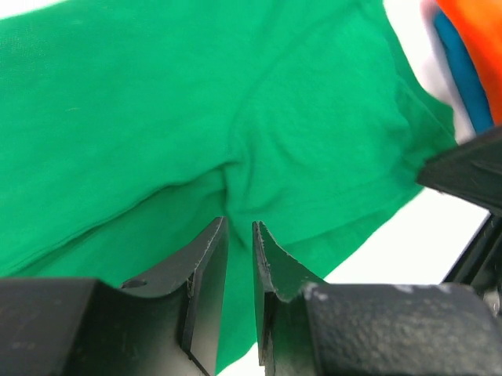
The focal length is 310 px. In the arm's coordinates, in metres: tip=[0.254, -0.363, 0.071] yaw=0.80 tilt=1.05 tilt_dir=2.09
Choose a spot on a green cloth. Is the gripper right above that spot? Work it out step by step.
Green cloth: at (158, 117)
Spot straight below the gripper: (208, 225)
Offset right in the image ≈ -0.033 m
Offset up in the image ≈ 0.066 m
Image right, in the arm's axes = (cos(yaw), sin(yaw)) = (cos(0.80), sin(0.80)) = (0.697, 0.717)
Image up, in the arm's axes = (-sin(yaw), cos(yaw)) = (-0.717, 0.697)
Move = offset right × image right + offset up × image up = -0.033 × (0.697, 0.717) + 0.066 × (-0.717, 0.697) = (-0.070, 0.022) m
Target = tip + move = (0.254, -0.363) + (-0.070, 0.022) = (0.184, -0.341) m
Distance to move = √((-0.070)² + 0.022²) = 0.073 m
Lined up (within 0.02 m)? 0.073 ≥ 0.02, so no
